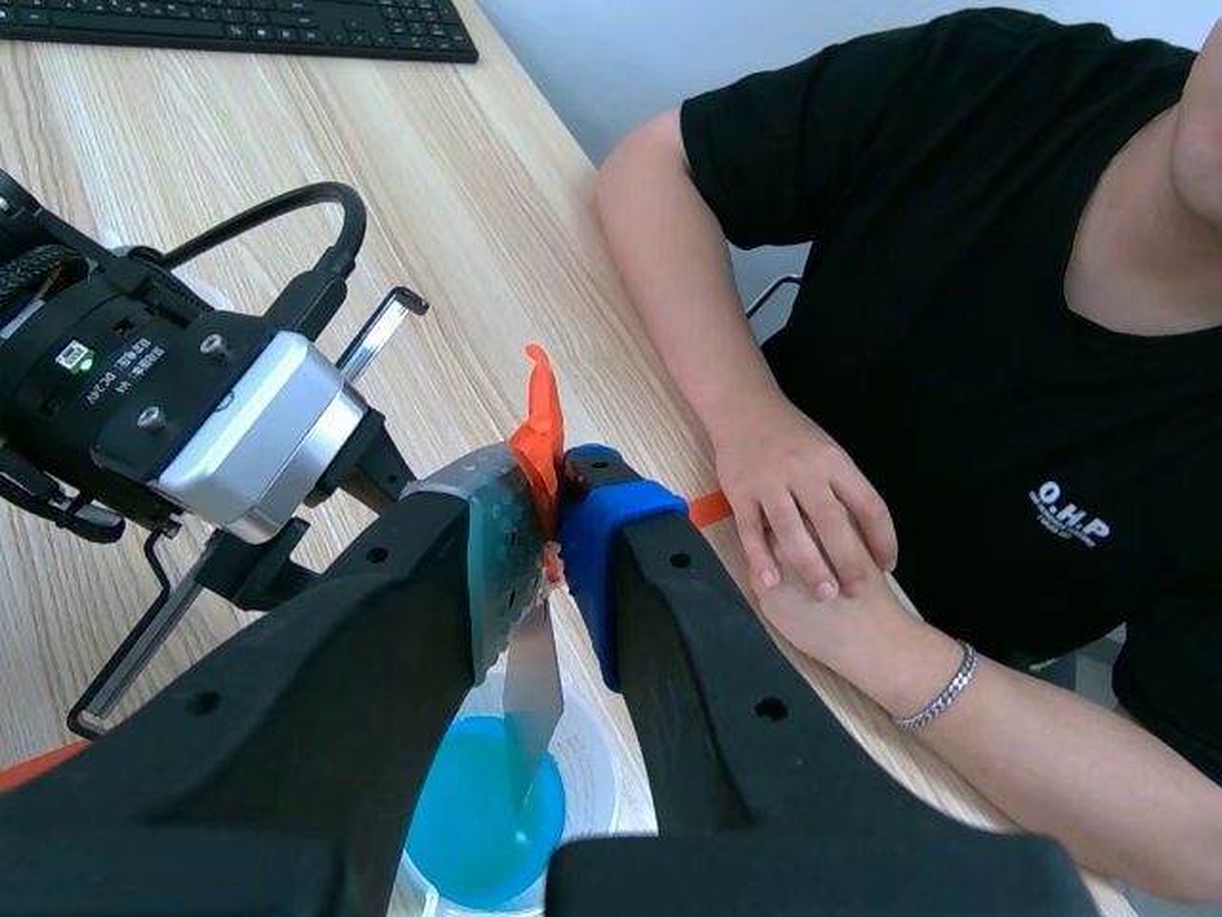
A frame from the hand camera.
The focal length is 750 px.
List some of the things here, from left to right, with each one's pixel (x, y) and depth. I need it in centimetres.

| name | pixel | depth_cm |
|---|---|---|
| clear plastic cup | [585, 761] | 36.9 |
| silver chain bracelet | [959, 682] | 43.0 |
| black t-shirt | [1049, 478] | 50.5 |

